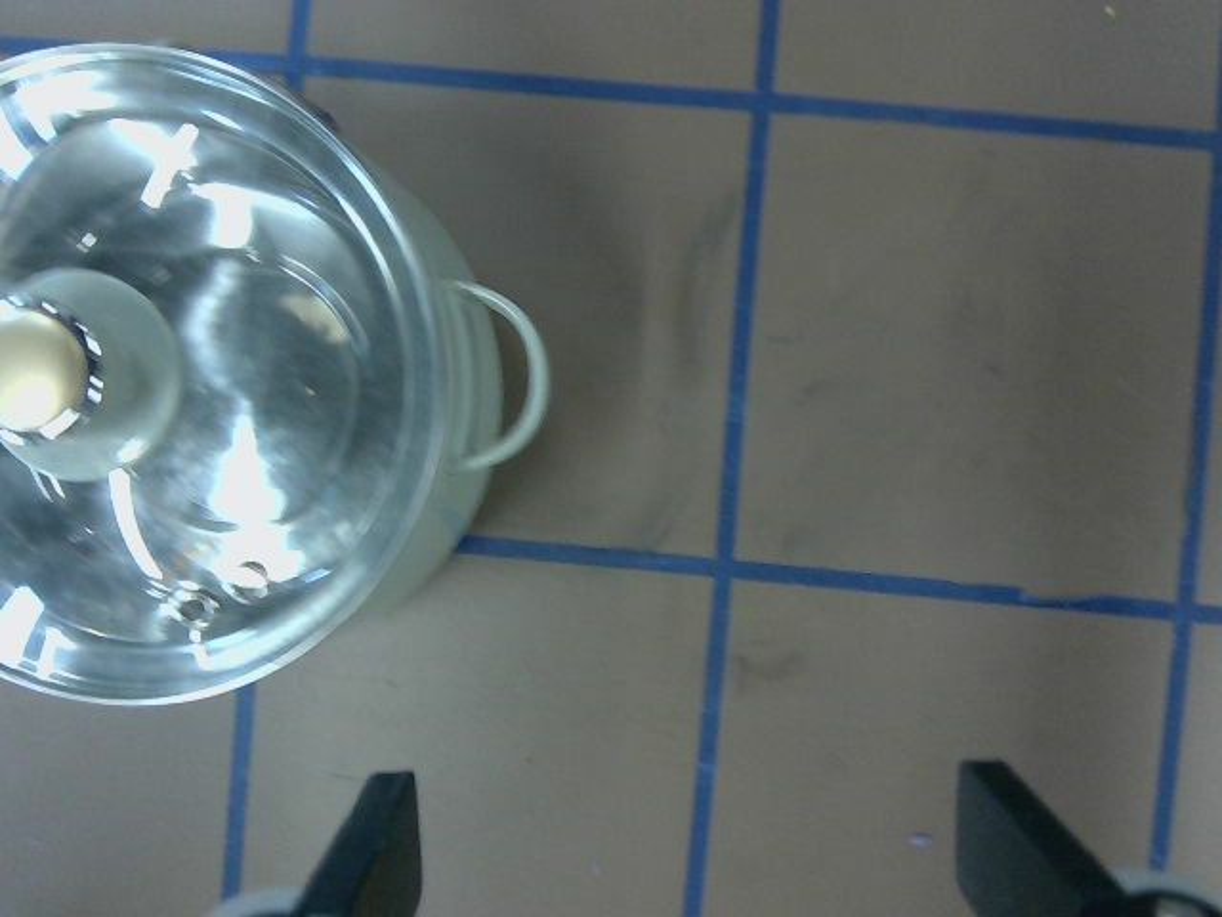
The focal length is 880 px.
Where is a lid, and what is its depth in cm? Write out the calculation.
Pixel: (222, 377)
Endpoints: (223, 63), (223, 688)
Apparent span = 688 - 63 = 625 px
Real span ≈ 23.2 cm
Depth = focal length × real span / apparent span = 880 × 23.2 / 625 = 32.7 cm
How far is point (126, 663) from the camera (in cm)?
33.9
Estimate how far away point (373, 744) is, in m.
0.47
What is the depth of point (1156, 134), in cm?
44.7
